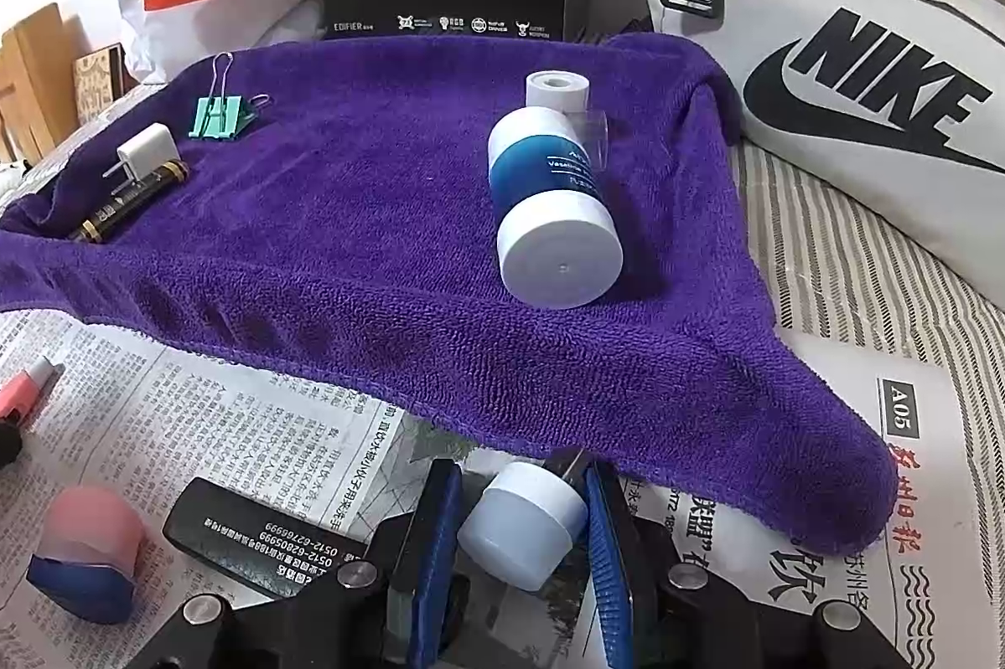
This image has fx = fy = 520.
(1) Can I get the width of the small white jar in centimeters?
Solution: 2.3 centimeters
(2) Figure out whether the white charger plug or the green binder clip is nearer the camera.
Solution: The white charger plug
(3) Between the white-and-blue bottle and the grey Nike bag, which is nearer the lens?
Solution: The white-and-blue bottle
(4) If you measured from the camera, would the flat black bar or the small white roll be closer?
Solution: The flat black bar
